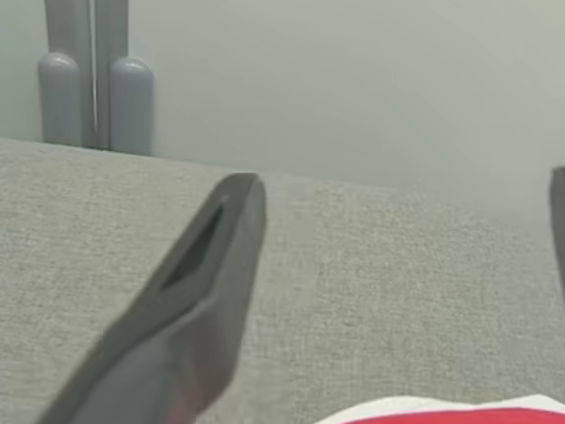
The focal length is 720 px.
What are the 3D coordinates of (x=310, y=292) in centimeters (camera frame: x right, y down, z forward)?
(1.5, 4.1, 37.7)

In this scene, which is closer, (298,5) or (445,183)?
(298,5)

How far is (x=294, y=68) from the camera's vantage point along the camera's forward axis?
0.721m

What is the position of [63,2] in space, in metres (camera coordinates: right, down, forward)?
(-0.203, -0.196, 0.677)

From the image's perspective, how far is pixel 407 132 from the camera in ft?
2.525

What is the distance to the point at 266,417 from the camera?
0.320 metres

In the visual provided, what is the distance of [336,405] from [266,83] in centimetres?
46.4

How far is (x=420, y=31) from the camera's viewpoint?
68.3 centimetres

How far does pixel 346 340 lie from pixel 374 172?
470mm

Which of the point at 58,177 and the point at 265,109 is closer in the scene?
the point at 58,177

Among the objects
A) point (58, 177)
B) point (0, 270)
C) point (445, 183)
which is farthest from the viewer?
point (445, 183)

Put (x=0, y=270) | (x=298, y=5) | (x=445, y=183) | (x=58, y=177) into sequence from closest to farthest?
(x=0, y=270) → (x=58, y=177) → (x=298, y=5) → (x=445, y=183)

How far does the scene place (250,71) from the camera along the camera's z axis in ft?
2.385

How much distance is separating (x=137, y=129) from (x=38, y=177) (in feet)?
1.206

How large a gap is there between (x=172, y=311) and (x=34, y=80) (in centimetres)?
70.8

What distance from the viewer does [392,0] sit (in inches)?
26.07

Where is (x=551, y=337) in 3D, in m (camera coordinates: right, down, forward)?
(0.147, 0.069, 0.385)

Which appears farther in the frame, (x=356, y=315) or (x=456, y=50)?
(x=456, y=50)

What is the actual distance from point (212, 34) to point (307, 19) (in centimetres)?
9.4

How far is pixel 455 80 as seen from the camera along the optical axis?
2.362ft

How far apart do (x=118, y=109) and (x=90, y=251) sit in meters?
0.414

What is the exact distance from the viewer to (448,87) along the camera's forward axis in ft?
2.381

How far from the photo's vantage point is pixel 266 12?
2.230ft
